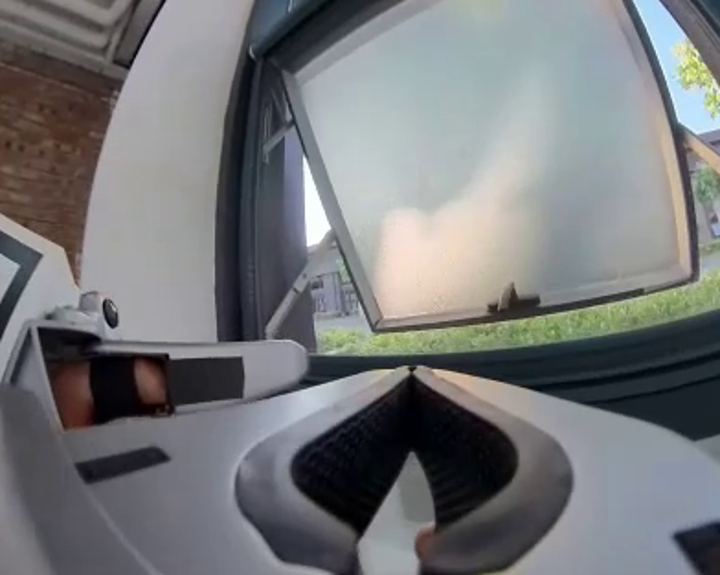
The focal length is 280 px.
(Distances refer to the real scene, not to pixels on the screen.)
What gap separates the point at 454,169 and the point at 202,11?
0.79 metres

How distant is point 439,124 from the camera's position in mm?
503

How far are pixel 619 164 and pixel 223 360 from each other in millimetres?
636

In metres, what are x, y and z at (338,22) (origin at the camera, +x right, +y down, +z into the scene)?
(-0.077, -0.578, 0.456)

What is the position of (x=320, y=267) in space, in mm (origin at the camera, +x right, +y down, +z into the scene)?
(-102, -50, 724)

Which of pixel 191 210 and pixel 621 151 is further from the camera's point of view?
pixel 191 210

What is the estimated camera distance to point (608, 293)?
43.8 cm

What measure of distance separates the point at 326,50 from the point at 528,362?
2.549 ft

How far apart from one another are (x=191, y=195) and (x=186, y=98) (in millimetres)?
228

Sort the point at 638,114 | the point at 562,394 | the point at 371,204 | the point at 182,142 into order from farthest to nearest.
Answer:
the point at 371,204
the point at 182,142
the point at 638,114
the point at 562,394

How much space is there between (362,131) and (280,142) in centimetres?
21.0

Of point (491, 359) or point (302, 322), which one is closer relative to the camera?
point (491, 359)

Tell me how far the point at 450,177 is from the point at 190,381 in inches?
22.57

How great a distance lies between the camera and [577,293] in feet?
1.58

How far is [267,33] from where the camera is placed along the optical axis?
0.51 meters

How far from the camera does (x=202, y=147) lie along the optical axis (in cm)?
53.8

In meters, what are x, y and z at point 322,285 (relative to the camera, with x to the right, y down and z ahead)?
(-0.098, -0.004, 0.739)

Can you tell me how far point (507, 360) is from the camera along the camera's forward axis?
0.954 ft

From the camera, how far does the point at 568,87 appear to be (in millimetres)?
336

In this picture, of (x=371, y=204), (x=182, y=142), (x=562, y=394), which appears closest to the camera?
(x=562, y=394)

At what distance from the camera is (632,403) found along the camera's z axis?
7.43 inches

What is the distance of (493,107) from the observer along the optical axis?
16.97 inches

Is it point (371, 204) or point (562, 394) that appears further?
point (371, 204)
